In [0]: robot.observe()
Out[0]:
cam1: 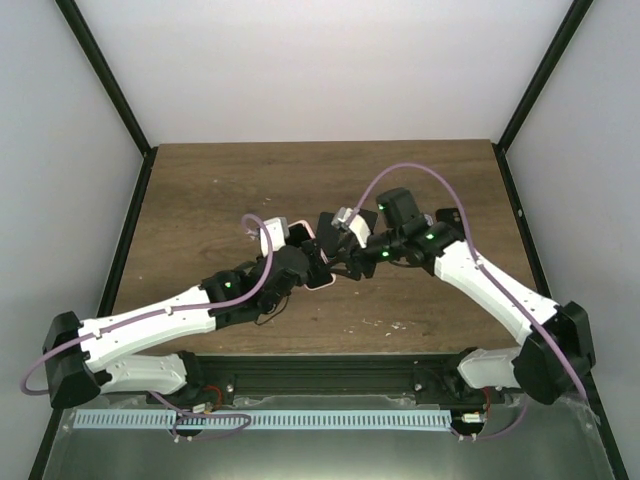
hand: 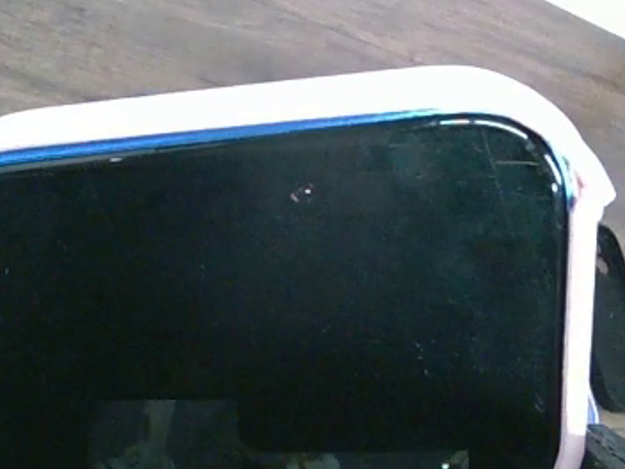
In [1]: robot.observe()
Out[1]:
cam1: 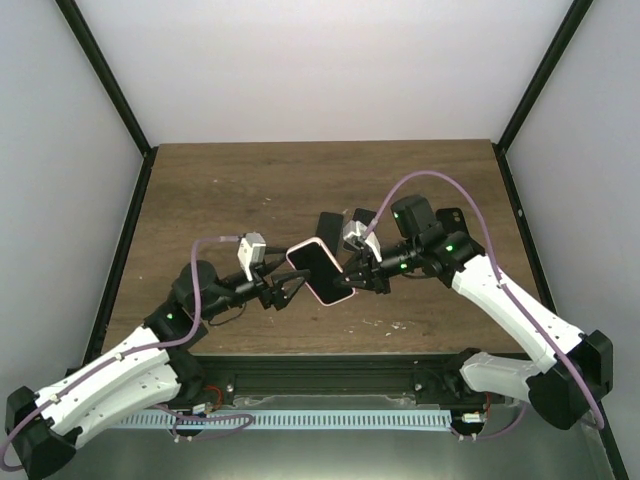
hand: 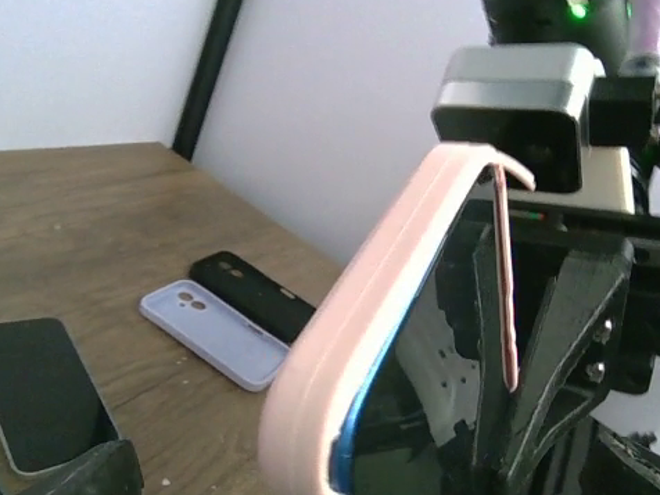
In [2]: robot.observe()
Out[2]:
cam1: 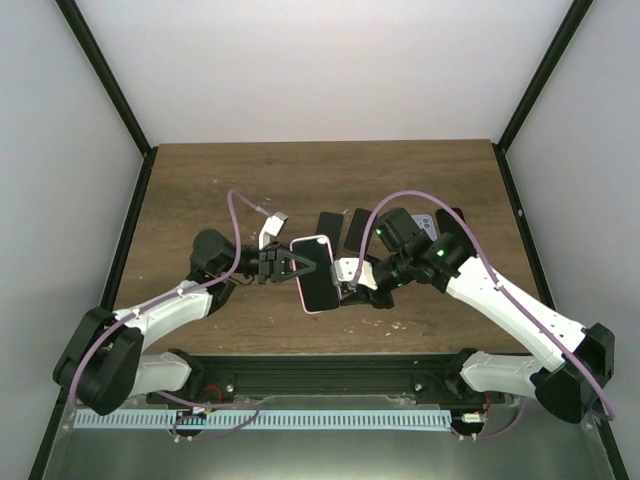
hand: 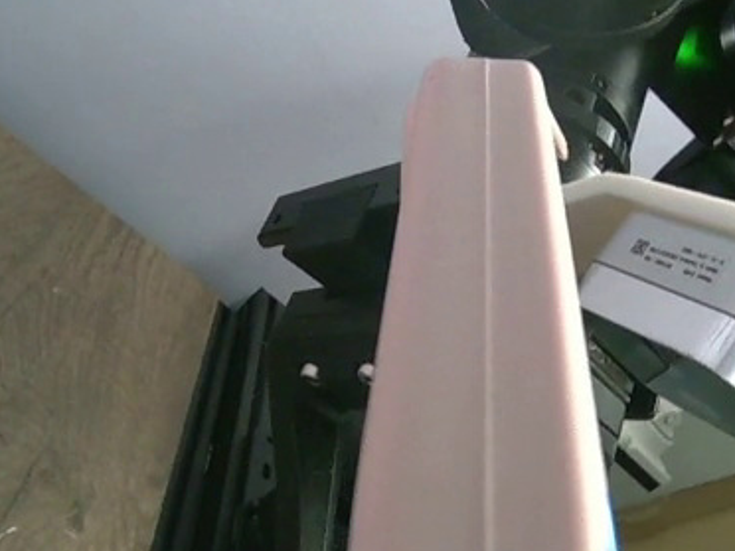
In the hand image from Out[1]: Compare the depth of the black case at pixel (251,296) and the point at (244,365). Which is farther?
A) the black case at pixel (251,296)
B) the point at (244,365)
A

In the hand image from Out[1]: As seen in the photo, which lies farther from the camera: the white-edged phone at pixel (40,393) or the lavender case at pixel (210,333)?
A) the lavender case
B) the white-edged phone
A

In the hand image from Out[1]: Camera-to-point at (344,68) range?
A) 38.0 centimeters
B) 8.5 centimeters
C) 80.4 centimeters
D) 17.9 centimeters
C

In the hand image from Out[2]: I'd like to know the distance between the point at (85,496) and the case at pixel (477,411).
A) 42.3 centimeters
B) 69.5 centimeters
A

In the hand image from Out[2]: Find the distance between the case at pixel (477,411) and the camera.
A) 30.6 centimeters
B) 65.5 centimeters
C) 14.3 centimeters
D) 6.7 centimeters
D

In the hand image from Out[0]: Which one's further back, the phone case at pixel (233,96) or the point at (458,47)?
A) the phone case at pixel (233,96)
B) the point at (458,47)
B

